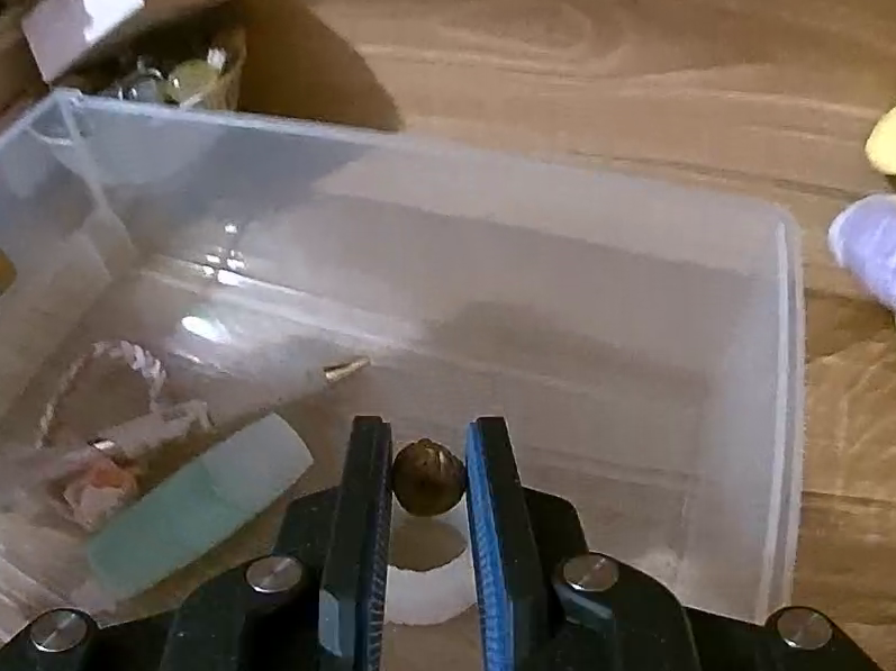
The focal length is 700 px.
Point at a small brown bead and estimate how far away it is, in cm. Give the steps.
Position in the image: (428, 478)
Edges: (428, 438), (428, 518)
Size in pixels = 518 − 438 = 80 px
Real size ≈ 1.5 cm
Depth = focal length × real size ÷ size in pixels = 700 × 1.5 ÷ 80 = 13.1 cm
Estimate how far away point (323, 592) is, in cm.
7.2
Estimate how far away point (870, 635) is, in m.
0.14
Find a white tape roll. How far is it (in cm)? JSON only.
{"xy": [425, 581], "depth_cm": 14.5}
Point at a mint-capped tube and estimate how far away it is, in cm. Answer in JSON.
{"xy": [197, 508], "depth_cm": 17.7}
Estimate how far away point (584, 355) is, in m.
0.22
